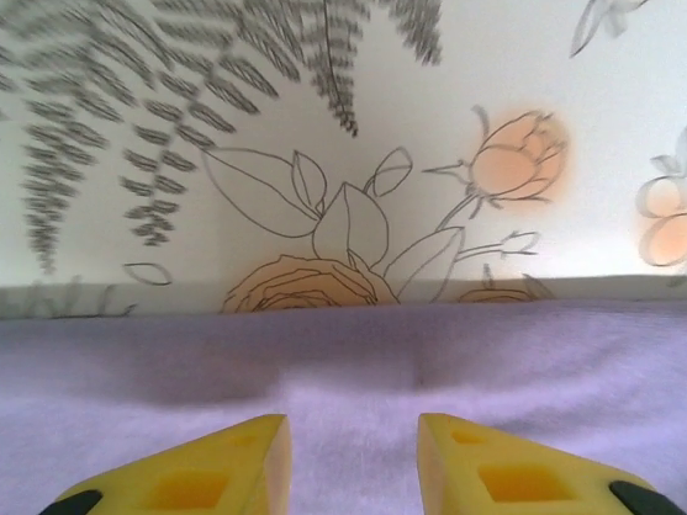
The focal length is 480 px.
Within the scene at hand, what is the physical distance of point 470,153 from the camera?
0.304ft

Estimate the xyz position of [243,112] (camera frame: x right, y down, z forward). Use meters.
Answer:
(-0.018, -0.027, 0.089)

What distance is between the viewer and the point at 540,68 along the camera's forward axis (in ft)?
0.288

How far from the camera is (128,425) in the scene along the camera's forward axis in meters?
0.107

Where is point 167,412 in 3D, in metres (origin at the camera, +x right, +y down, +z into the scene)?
(-0.039, 0.034, 0.105)

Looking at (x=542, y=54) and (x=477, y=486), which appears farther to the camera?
(x=542, y=54)

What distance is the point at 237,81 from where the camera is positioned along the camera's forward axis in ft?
0.286

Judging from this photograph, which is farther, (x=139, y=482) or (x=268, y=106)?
(x=268, y=106)

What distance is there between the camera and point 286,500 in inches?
3.57

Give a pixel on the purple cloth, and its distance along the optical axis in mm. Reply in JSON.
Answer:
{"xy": [354, 383], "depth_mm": 103}

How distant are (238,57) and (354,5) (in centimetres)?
2.2

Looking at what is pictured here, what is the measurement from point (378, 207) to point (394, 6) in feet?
0.118

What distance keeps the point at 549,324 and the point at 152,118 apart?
0.089 m

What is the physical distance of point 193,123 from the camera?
3.51 inches

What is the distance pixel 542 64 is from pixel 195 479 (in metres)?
0.092

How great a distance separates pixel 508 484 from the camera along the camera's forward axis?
2.80 inches

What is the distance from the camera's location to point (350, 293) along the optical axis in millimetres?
101
